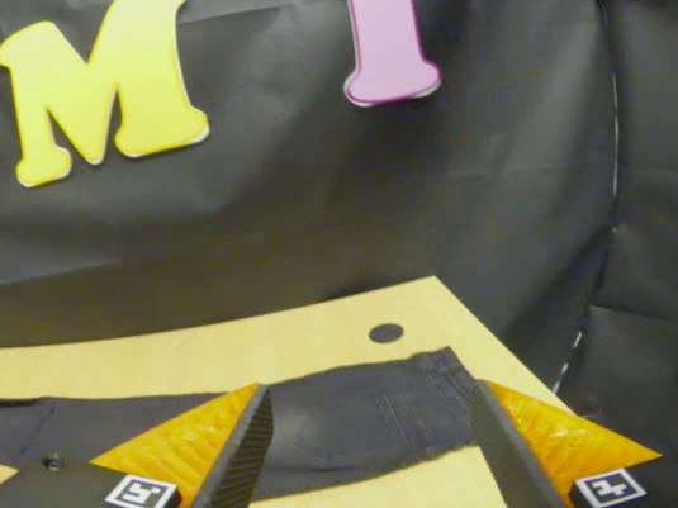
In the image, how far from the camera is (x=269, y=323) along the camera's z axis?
26.25 inches

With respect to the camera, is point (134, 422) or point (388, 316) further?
point (388, 316)

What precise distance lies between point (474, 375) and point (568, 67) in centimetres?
62.8

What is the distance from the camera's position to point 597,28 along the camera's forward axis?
1.802 feet

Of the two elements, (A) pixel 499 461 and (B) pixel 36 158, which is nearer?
(A) pixel 499 461

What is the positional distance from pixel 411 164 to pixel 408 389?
0.396 metres

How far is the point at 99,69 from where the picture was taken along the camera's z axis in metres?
0.482

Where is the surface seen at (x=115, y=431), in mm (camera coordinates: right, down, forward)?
(-288, 262, 421)

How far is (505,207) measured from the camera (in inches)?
27.37

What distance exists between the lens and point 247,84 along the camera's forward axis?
0.533m

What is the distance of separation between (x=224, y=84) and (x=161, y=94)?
98 millimetres

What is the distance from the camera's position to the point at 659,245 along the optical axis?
62.4cm

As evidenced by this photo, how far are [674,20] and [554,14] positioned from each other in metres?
0.240

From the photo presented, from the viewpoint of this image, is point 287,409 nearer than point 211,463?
No

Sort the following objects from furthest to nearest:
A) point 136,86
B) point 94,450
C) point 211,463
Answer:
1. point 136,86
2. point 94,450
3. point 211,463

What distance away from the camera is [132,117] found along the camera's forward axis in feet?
1.715

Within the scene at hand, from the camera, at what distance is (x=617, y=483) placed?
0.201 feet

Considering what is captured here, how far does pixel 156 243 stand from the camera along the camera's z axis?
2.012ft

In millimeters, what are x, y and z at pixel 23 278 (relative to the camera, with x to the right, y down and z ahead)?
(-597, 66, 600)

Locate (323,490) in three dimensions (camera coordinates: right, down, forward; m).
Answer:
(-0.020, 0.266, 0.341)

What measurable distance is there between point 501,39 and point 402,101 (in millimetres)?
232

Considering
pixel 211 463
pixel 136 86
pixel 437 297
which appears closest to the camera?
pixel 211 463

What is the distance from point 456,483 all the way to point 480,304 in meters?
0.495
